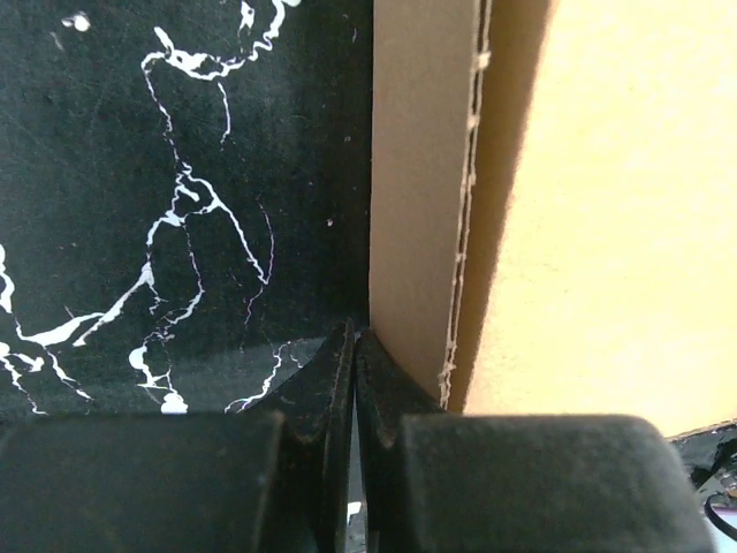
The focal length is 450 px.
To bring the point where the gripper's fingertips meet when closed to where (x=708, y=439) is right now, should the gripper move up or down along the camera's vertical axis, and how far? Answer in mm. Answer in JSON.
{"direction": "down", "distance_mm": 92}

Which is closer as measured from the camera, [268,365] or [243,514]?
[243,514]

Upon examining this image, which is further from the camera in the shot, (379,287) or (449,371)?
(379,287)

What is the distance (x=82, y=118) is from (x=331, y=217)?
0.205 ft

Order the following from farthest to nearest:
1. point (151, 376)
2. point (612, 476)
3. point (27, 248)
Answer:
point (151, 376)
point (27, 248)
point (612, 476)

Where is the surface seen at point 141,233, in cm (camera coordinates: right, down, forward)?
(-5.6, -1.2, 11.5)

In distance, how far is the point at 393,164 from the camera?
107 mm

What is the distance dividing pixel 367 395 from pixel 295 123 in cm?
6.6

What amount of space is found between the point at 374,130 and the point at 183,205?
52mm

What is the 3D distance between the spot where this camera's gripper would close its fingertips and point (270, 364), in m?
0.032

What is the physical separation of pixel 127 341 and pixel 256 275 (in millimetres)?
44

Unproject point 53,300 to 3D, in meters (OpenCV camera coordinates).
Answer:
(-0.083, 0.006, 0.120)

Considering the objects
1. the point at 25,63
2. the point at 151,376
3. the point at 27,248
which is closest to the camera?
the point at 25,63

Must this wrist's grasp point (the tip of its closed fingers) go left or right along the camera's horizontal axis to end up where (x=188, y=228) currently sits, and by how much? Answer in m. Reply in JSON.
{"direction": "left", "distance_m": 0.043}

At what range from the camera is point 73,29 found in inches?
3.42

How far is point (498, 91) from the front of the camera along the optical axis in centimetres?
7.5

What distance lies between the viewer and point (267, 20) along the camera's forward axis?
94 millimetres

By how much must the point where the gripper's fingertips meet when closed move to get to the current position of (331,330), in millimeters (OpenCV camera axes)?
(-8, -2, 3)

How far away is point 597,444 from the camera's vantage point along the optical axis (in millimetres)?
32

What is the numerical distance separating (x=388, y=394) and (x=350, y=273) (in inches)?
2.29

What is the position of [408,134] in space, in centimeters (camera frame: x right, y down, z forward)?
(1.0, -3.1, 9.6)

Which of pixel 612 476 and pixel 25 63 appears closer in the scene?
pixel 612 476

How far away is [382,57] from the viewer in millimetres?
104

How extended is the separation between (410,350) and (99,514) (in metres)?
0.094

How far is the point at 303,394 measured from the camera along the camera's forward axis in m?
0.088

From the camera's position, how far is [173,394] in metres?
0.152

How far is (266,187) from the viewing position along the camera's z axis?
11.7cm
